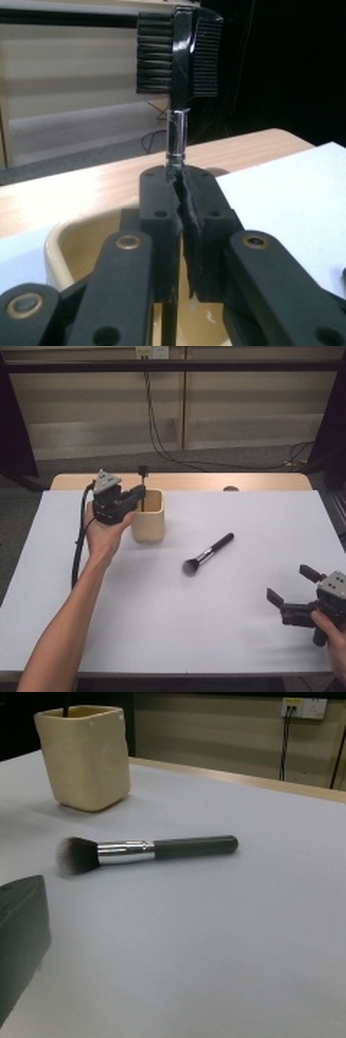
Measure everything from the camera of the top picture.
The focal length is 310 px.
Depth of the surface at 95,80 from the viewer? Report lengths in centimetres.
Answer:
Roughly 145.0 centimetres from the viewpoint.
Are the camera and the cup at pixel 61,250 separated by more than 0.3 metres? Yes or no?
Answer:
No
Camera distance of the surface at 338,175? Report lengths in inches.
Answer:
Its depth is about 18.1 inches.
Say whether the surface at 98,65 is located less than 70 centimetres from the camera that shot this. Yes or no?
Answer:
No
